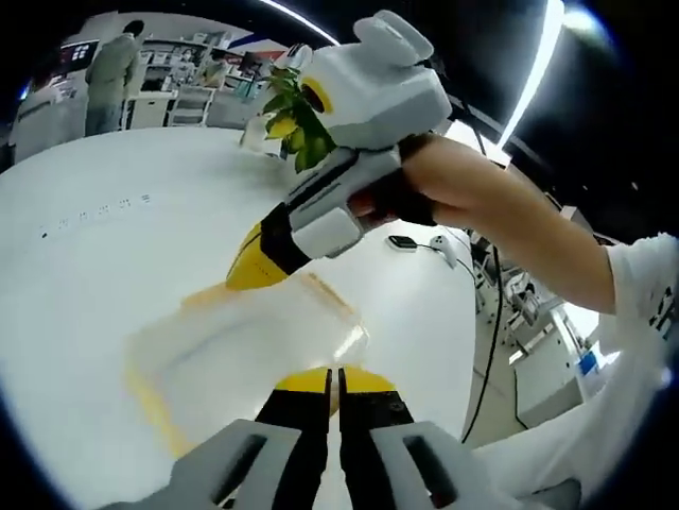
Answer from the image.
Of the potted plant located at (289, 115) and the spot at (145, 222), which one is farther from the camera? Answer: The potted plant located at (289, 115), it's more distant.
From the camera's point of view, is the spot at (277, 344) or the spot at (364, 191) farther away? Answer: The spot at (277, 344), I'd say.
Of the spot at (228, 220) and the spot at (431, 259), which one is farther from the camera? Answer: Probably the spot at (431, 259).
